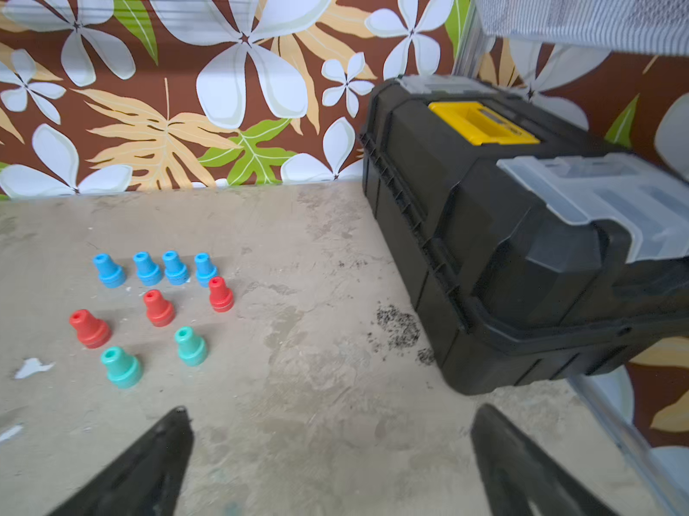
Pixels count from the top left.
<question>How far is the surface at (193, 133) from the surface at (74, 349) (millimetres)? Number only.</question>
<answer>373</answer>
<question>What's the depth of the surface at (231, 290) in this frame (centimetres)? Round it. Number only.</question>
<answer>37</answer>
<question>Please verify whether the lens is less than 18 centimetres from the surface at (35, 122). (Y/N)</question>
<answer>N</answer>
